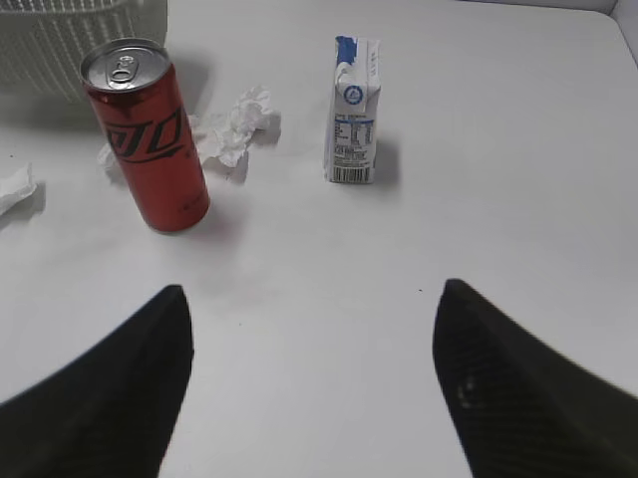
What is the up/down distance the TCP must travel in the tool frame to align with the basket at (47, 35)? 4.7 cm up
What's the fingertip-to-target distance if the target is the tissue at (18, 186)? 37.6 cm
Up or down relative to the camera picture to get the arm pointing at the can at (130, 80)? up
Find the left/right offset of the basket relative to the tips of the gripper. 19.7 cm left
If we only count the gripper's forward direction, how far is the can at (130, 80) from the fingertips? 20.4 cm
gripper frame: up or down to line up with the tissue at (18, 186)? down
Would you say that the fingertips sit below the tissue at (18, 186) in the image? yes
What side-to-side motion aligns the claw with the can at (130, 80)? 10.7 cm left
